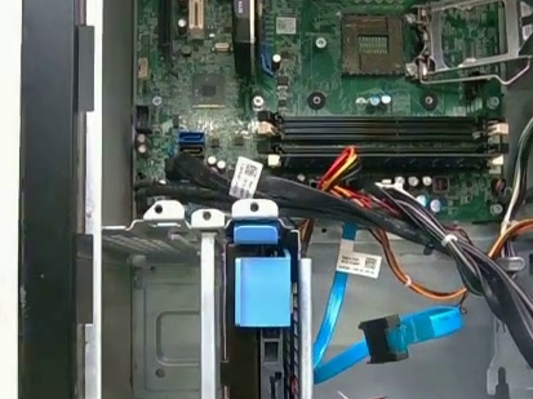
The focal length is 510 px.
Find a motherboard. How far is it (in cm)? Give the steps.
Location: (279, 54)
Endpoints: (137, 86), (501, 86)
Apparent size = 501 − 137 = 364 px
Real size ≈ 24.2 cm
Distance from the camera = focal length × real size / apparent size = 510 × 24.2 / 364 = 33.9 cm
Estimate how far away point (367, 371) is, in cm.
35.1
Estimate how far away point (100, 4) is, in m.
0.187
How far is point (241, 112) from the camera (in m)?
0.338
